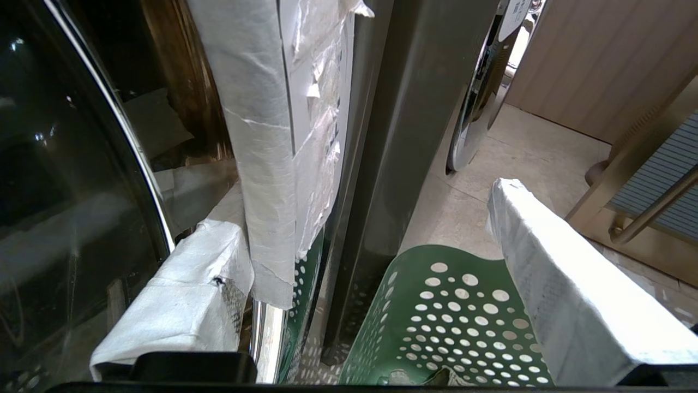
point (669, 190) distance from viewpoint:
78.1 centimeters.
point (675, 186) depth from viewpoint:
77.0 centimeters.
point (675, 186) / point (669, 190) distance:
1.4 centimeters.
